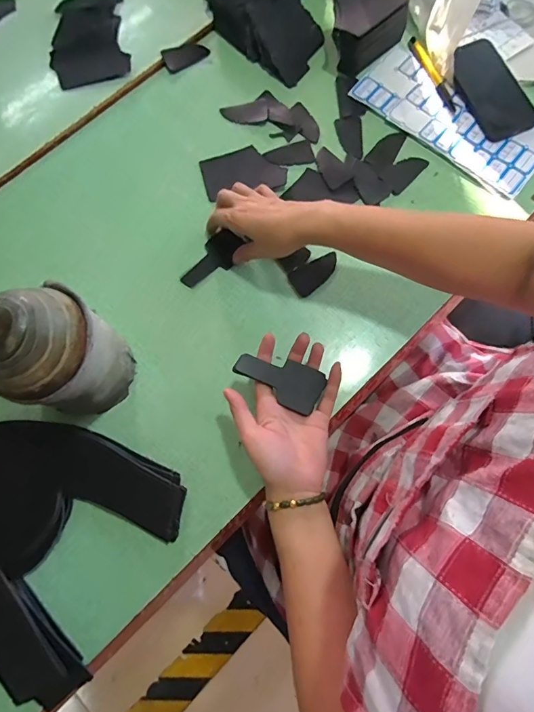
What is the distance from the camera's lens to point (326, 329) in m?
0.48

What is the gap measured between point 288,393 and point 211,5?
586mm

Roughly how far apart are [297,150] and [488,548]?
518mm

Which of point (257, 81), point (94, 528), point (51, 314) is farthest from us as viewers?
point (257, 81)

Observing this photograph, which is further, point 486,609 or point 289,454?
point 289,454

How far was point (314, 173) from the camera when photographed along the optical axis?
1.769ft

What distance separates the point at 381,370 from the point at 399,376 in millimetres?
44

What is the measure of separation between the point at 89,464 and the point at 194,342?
0.17m

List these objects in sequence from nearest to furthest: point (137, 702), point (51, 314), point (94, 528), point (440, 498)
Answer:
point (440, 498), point (51, 314), point (94, 528), point (137, 702)

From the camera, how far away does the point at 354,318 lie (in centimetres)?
48.5

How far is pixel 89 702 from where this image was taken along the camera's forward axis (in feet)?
3.33

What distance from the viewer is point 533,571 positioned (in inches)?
6.86

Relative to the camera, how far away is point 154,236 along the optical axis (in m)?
0.53

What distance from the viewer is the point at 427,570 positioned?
210 mm

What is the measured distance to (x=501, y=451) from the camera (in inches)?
9.10

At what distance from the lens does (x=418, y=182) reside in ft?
1.73

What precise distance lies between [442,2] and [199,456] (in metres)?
0.64

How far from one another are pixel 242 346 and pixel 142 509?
20.7 cm

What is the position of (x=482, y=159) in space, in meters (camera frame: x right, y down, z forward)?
(0.282, -0.257, 0.532)

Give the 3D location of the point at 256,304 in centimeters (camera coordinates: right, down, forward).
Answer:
(-1.2, -6.3, 50.1)

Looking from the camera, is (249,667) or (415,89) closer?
(415,89)

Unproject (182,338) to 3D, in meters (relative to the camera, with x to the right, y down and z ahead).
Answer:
(-0.100, -0.021, 0.491)
